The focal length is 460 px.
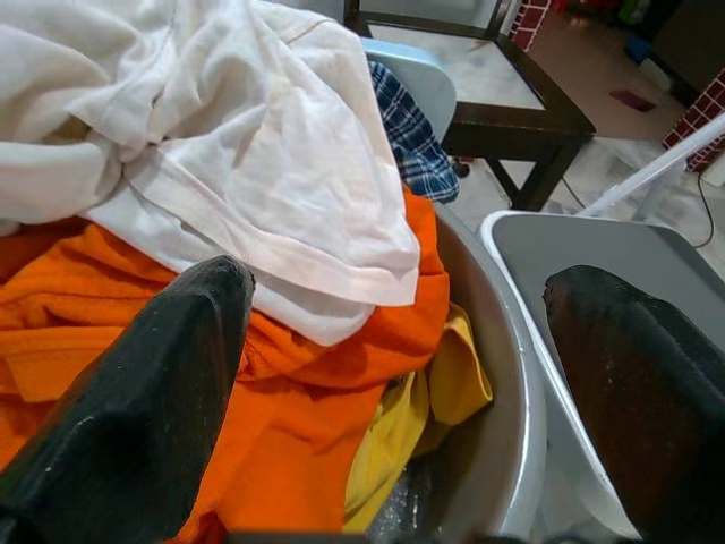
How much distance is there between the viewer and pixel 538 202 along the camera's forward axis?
2.870 feet

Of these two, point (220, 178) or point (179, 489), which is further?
point (220, 178)

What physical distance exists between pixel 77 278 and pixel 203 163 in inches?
2.07

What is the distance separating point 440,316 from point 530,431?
7.8 cm

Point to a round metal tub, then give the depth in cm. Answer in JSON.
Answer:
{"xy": [493, 373], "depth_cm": 26.7}

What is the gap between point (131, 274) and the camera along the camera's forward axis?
0.148 metres

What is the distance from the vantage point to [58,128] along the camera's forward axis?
0.433 feet

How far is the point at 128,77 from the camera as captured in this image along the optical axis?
141 mm

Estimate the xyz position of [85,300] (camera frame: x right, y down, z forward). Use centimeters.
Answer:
(-8.6, 1.1, 14.0)

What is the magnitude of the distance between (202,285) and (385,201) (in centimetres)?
13.0

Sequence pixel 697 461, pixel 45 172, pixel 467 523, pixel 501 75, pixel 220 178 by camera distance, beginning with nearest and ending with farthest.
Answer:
pixel 697 461, pixel 45 172, pixel 220 178, pixel 467 523, pixel 501 75

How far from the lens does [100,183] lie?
0.472 ft

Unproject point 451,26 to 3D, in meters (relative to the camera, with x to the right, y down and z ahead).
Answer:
(0.180, -0.496, 0.949)

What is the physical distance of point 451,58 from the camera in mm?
876

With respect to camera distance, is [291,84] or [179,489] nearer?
[179,489]

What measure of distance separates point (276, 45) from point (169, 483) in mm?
172

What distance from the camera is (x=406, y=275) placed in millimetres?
202

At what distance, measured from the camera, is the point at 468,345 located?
0.888 ft
